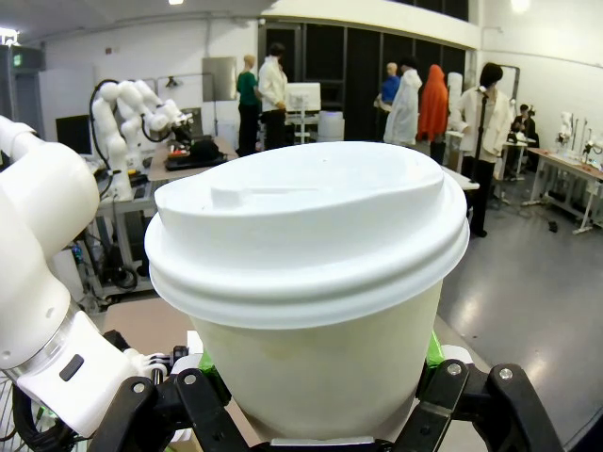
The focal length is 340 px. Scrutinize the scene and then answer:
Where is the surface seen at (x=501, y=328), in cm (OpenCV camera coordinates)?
(137.4, 65.0, 201.9)

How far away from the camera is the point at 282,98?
13.127ft

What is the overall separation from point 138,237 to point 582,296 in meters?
3.641

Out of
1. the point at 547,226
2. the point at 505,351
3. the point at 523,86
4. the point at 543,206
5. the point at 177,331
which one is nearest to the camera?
the point at 177,331

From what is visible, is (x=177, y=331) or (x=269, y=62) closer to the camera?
(x=177, y=331)

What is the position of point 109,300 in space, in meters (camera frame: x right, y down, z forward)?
(-1.387, 0.488, 2.188)

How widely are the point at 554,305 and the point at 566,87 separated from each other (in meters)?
4.956

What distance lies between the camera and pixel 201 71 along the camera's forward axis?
5486 millimetres

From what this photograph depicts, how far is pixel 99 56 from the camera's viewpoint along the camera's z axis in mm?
4739

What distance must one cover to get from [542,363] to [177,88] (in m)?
6.303

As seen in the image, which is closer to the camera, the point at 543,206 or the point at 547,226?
the point at 547,226

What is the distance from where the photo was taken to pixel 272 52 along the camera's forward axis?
12.638ft

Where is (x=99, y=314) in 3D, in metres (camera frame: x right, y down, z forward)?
(-1.424, 0.574, 2.085)

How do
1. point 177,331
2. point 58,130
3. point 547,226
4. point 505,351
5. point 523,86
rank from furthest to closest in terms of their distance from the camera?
point 523,86 → point 547,226 → point 58,130 → point 505,351 → point 177,331

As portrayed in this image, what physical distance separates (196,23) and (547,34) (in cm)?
666.0

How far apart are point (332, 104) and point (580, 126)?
4744 mm

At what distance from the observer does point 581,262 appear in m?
2.733

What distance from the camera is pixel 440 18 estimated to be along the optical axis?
606.0 cm

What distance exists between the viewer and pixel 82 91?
4685 mm

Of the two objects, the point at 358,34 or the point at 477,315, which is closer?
the point at 477,315

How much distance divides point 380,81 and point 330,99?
1.205 metres

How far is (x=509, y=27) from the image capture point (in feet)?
18.009

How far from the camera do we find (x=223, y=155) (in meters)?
2.102
